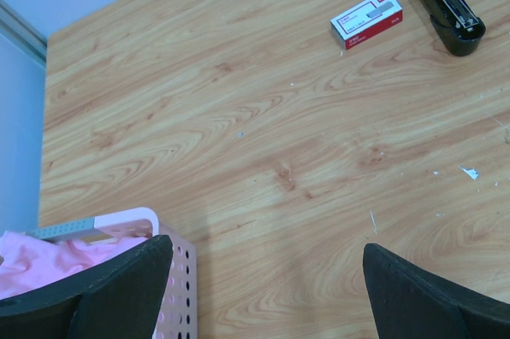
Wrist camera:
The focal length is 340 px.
**Question:** Give the lateral move that would center the gripper on the pink perforated basket at x=180, y=322. Roughly is fine. Spell it out.
**Answer:** Seventy-three millimetres left

**Question:** The closed red-and-white staple box at x=367, y=22: how far in front of the fingers, along the direction the hand points? Roughly is fine. Spell it out.
**Answer:** Three hundred five millimetres

**Question:** On which side, left or right, of the fingers is the closed red-and-white staple box at x=367, y=22?
**Answer:** Right

**Question:** The pink perforated basket at x=180, y=322: how far in front of the fingers, along the direction the hand points? Roughly is fine. Spell it out.
**Answer:** Twenty-two millimetres

